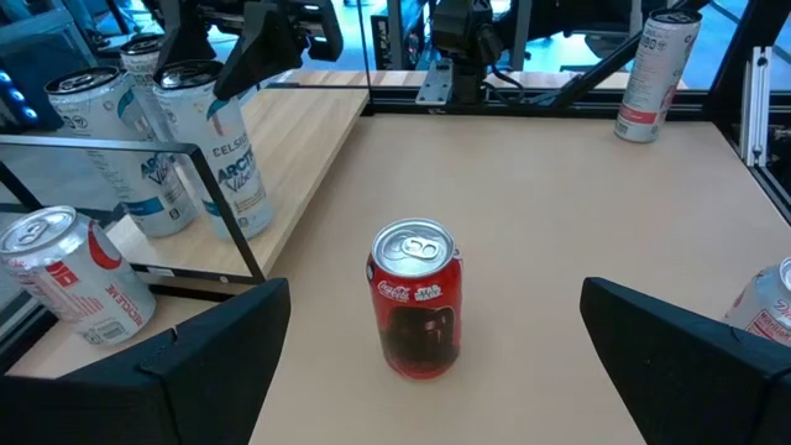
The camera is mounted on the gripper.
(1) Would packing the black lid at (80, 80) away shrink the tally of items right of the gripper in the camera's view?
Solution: No.
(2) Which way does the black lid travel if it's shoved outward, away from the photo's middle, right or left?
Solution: Left.
